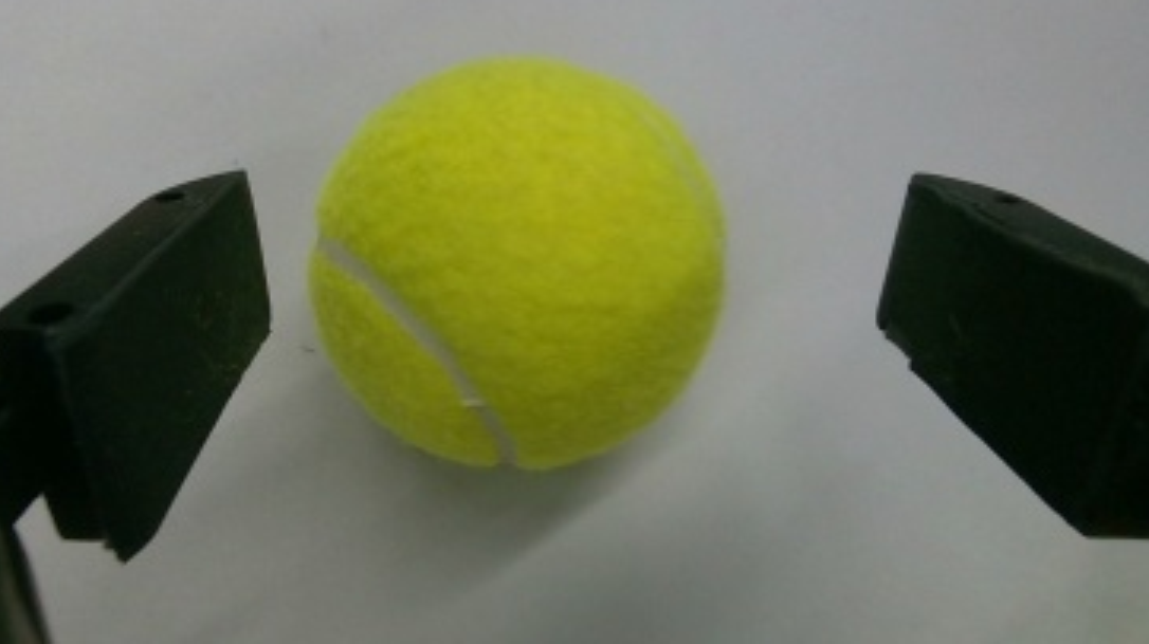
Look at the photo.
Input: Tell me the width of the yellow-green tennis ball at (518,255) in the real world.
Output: around 56 millimeters
